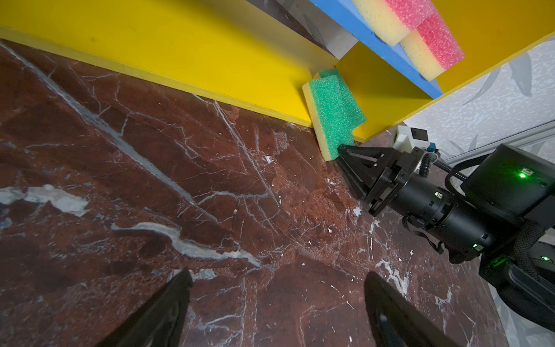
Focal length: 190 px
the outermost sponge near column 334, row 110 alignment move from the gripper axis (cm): right by 10 and up by 3
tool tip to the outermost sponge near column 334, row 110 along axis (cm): 26
